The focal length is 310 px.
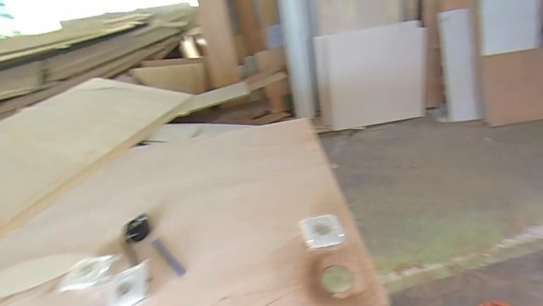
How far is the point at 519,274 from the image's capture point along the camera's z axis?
1.357m

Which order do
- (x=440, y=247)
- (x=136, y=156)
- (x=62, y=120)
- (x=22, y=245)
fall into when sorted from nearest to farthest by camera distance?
1. (x=22, y=245)
2. (x=136, y=156)
3. (x=62, y=120)
4. (x=440, y=247)

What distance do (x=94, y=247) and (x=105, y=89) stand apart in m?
0.901

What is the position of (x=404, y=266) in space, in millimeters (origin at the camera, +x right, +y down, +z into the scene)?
(625, 535, 1481)

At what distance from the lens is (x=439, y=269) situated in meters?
1.448

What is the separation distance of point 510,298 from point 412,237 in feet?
1.429

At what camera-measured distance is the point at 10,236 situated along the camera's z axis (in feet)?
2.783

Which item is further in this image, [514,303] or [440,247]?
[440,247]

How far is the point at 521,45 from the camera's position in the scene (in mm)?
2224

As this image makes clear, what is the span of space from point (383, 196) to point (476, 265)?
1.783ft

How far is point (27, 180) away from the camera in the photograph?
3.211ft

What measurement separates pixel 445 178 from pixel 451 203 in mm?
210

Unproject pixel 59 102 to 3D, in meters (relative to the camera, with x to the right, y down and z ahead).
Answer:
(-0.920, -0.219, 1.368)

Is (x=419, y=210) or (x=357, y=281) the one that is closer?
(x=357, y=281)

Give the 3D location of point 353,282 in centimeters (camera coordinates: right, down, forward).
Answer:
(16.6, 26.1, 63.2)

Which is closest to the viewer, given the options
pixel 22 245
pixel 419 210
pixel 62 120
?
pixel 22 245

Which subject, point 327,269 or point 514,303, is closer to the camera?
point 327,269

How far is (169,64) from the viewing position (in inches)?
98.95

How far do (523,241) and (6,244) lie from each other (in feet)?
6.589

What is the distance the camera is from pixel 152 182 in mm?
943

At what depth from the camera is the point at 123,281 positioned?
2.153 ft

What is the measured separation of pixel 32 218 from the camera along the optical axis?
2.921 ft

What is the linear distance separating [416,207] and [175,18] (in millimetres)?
2309
